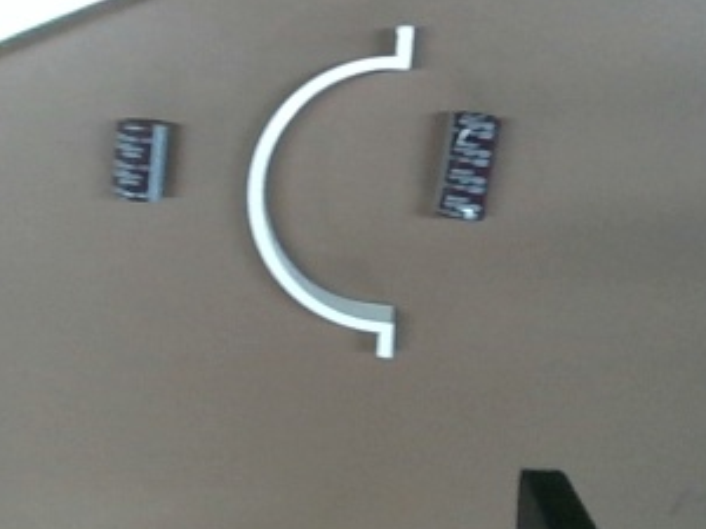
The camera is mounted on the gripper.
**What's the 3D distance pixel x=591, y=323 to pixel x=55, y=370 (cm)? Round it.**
34 centimeters

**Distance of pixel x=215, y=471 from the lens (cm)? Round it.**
61 centimeters

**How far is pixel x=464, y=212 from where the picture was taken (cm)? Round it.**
54 centimeters

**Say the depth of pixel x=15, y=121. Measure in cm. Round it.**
54 centimeters

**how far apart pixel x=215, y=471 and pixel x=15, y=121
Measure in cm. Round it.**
26 centimeters

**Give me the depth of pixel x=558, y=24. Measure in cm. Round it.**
54 centimeters

